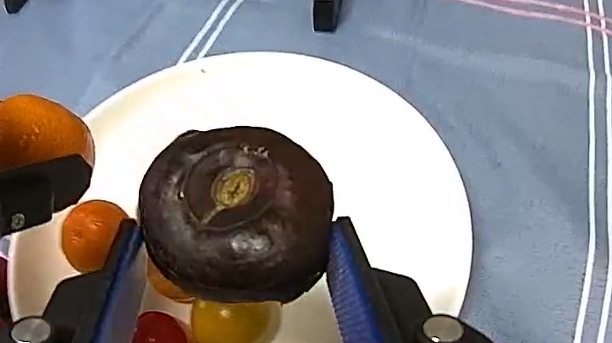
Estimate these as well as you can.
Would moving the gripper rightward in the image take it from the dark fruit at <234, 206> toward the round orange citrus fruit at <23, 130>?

no

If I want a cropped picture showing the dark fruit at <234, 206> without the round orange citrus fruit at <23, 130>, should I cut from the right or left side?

left

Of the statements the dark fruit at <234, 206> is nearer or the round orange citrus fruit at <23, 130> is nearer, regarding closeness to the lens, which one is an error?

the round orange citrus fruit is nearer

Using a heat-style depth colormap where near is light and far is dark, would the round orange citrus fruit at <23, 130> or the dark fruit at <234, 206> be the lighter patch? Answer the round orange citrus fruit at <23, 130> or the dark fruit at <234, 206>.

the dark fruit

